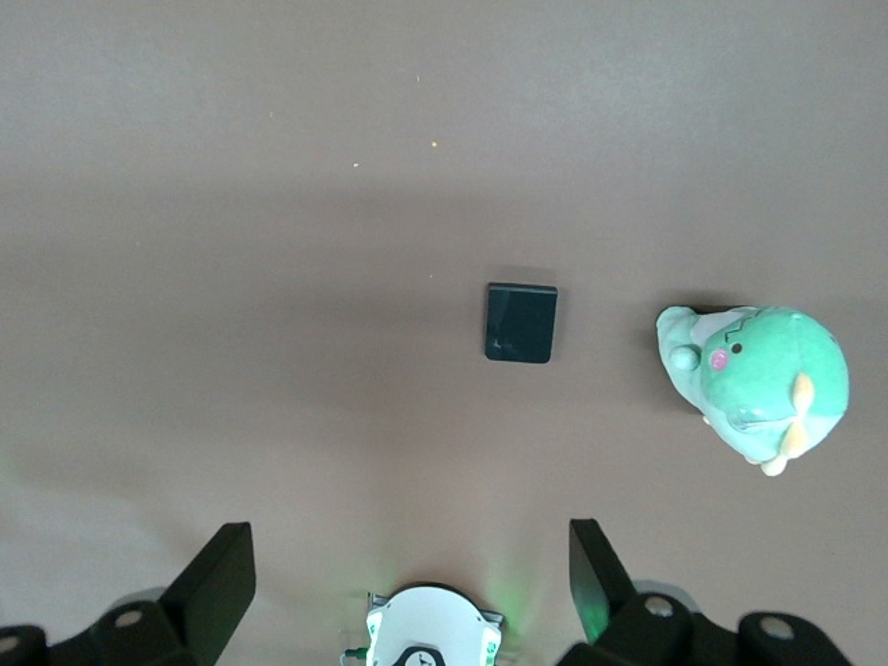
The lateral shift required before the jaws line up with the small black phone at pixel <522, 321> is 9.5cm right.
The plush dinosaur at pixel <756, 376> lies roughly 33.8cm from the fingertips.
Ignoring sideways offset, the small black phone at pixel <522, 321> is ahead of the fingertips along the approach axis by 41.5cm.
